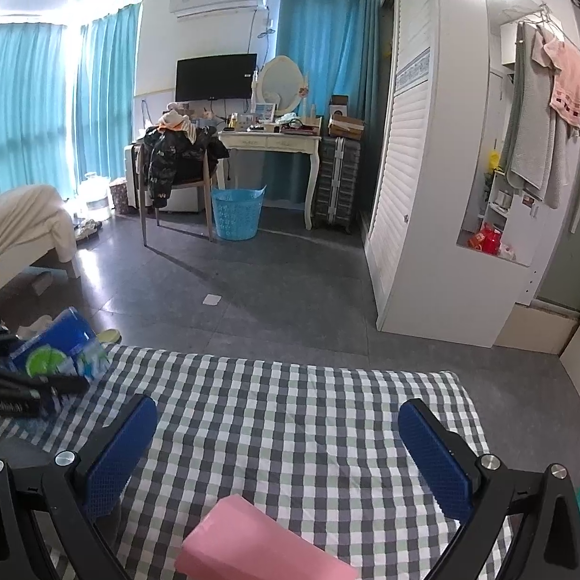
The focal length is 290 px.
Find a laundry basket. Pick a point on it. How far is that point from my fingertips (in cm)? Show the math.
Where the fingertips would meet: at (280, 394), depth ≈ 12.9 cm
Laundry basket: at (236, 207), depth ≈ 170.0 cm
Ahead = object depth − fingertip depth = 170.0 − 12.9 = 157.1 cm
Right of the fingertips ≈ -26.1 cm
Down from the fingertips ≈ -69.7 cm
Total distance = √(ahead² + right² + down²) = √(157.1² + (-26.1)² + (-69.7)²) = 173.8 cm
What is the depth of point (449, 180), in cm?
75.8
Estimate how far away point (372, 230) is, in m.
1.70
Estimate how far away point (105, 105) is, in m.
2.13
